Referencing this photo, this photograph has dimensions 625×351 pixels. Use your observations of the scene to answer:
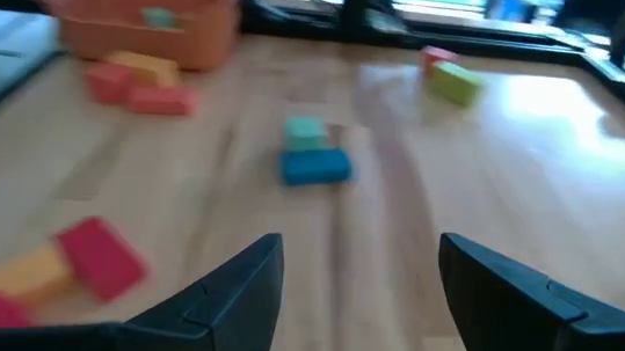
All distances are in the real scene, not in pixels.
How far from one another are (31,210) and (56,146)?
0.254 feet

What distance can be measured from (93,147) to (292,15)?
348 millimetres

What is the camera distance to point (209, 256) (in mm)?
264

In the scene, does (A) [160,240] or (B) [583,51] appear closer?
(A) [160,240]

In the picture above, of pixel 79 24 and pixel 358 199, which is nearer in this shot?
pixel 358 199

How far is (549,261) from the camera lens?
283 millimetres

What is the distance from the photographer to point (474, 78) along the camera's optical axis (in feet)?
1.476

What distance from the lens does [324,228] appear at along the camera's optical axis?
0.291 metres

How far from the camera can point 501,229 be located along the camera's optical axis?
0.304 metres

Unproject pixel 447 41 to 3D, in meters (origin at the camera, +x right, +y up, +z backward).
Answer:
(0.204, 0.204, -0.567)

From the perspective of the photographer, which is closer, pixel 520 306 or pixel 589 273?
pixel 520 306

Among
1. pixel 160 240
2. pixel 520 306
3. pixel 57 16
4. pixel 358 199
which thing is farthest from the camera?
pixel 57 16

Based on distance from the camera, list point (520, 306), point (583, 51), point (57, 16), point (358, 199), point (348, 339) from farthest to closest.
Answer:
point (583, 51) > point (57, 16) > point (358, 199) > point (348, 339) > point (520, 306)

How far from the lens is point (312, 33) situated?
1.830ft

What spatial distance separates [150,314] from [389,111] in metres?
0.394

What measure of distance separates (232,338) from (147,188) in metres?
0.269

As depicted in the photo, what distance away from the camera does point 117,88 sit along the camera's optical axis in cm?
38.6

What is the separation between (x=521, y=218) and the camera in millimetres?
316

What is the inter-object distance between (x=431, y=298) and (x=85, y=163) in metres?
0.296

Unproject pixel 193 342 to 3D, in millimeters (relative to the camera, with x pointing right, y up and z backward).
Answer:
(-17, -24, -53)

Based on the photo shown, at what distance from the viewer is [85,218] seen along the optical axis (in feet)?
0.922

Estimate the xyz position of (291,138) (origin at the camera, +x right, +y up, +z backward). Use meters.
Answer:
(-0.017, 0.032, -0.330)

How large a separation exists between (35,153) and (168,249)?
0.539 ft
